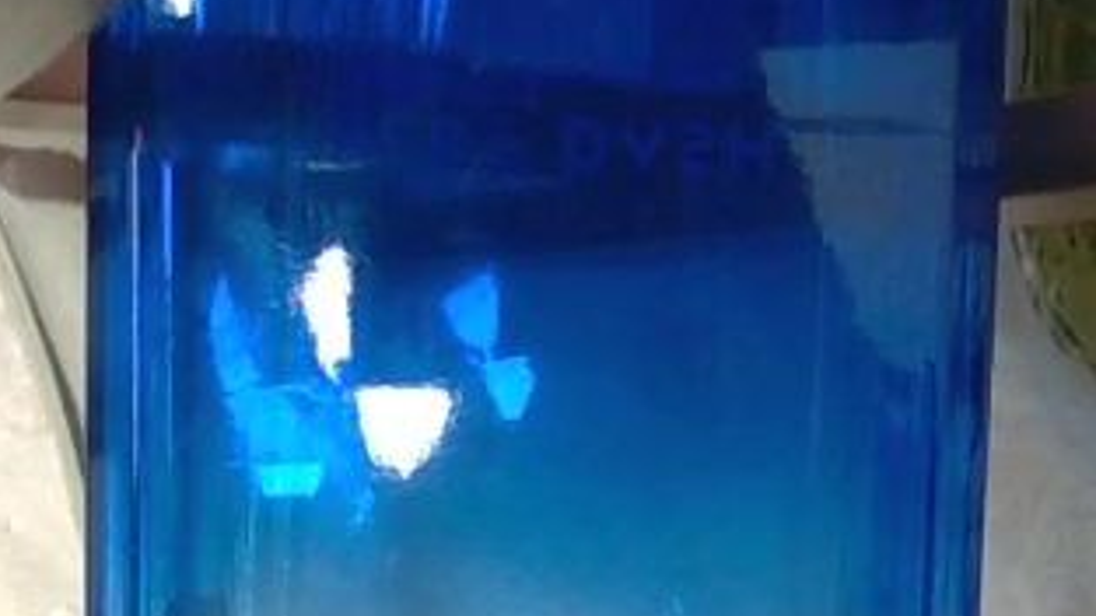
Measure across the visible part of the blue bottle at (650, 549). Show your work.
Actual span ≈ 6.1 cm
Opposite edges: (96, 549), (978, 549)
Span in the image = 978 − 96 = 882 px
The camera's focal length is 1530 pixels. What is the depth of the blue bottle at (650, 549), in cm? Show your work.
Depth = focal length × actual span / span in the image = 1530 × 6.1 / 882 = 10.6 cm
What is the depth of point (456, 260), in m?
0.10
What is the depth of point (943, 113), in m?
0.10
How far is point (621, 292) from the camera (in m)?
0.10
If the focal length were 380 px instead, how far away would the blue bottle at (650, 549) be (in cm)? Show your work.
Depth = focal length × actual span / span in the image = 380 × 6.1 / 882 = 2.6 cm
